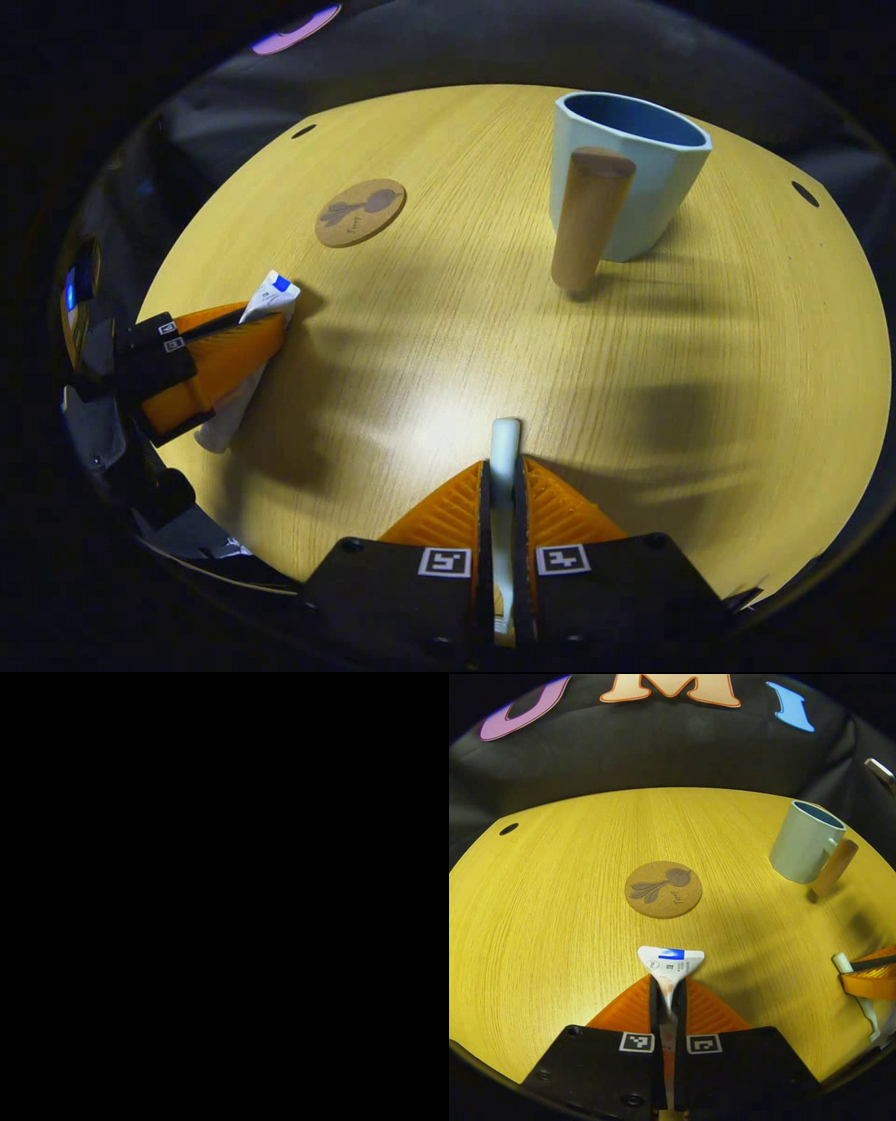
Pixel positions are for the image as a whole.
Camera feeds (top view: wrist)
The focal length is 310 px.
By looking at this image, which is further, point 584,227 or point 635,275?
point 635,275

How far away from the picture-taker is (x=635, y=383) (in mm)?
133

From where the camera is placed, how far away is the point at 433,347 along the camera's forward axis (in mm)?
168

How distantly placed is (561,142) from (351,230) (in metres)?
0.165

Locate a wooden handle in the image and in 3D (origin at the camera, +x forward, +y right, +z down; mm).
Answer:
[585, 219], at (91, 47, -48)

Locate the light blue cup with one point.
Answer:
(627, 177)

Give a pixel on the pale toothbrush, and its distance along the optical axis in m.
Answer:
(504,439), 0.135 m

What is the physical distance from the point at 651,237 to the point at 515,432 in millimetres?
145

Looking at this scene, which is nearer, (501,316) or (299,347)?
(501,316)

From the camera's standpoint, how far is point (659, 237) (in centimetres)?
15.7

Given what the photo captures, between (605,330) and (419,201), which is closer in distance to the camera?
(605,330)

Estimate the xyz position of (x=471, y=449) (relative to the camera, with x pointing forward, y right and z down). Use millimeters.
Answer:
(144, 11, 66)

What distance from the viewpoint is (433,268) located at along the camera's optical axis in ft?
0.609

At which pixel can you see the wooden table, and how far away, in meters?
(464,372), 0.158 meters

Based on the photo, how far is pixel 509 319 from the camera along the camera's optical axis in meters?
0.162

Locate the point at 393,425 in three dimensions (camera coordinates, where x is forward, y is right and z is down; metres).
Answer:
(0.158, -0.032, 0.056)

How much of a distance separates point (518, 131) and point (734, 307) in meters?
0.266

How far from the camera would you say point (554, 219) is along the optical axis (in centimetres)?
17.2

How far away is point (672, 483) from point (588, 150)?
0.180 metres

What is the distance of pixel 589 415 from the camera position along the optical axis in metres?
0.134

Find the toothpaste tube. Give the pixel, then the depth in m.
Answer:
(268,296), 0.177 m

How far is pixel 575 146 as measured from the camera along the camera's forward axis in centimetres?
10.0
